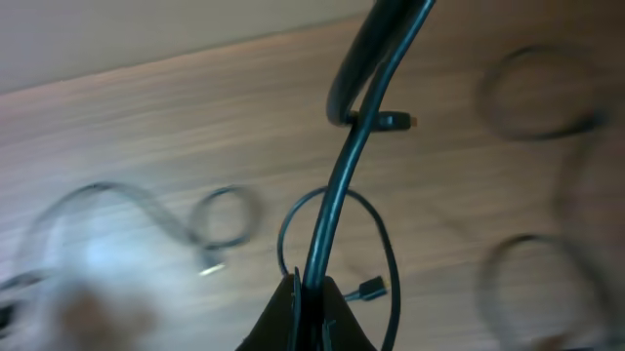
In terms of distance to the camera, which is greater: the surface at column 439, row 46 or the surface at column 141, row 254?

The surface at column 439, row 46.

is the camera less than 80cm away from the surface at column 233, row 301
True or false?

True.

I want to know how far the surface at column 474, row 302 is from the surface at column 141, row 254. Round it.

40cm.

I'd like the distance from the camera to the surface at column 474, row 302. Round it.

35cm.

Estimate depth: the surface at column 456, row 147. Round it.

41cm.

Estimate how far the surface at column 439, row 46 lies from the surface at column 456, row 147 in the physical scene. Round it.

17cm.

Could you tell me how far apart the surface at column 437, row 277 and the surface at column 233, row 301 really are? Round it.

24cm.

